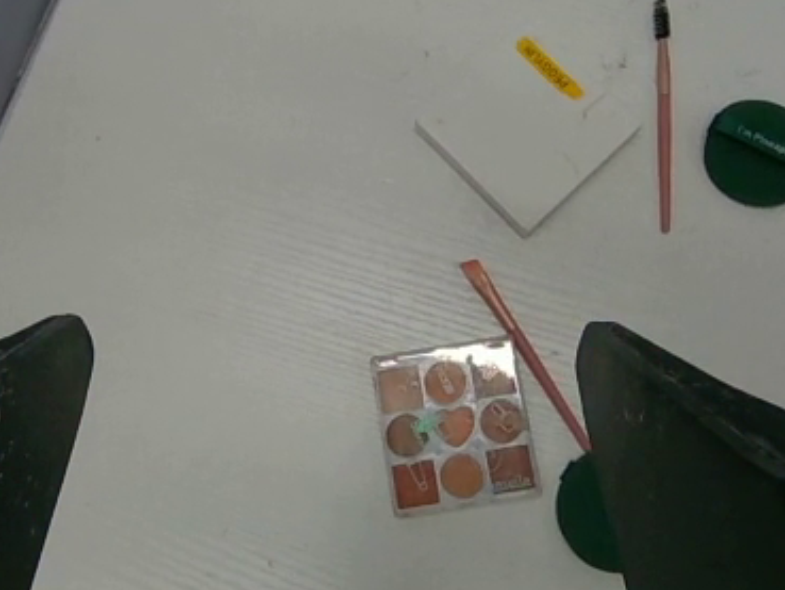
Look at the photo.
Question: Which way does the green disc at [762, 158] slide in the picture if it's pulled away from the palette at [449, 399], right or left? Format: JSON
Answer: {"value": "right"}

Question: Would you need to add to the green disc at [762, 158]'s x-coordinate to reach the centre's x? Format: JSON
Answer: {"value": "no"}

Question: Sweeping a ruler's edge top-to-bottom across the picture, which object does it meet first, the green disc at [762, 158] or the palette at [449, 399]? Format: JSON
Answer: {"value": "the green disc"}

